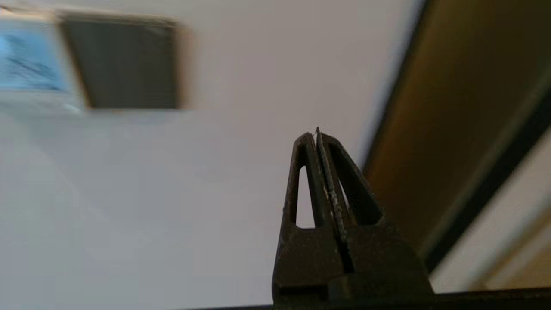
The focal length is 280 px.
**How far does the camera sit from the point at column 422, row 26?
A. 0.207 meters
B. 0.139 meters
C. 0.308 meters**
C

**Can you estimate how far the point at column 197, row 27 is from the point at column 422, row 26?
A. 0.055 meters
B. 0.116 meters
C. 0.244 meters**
C

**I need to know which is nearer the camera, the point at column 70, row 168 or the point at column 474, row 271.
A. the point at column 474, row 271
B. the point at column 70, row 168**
B

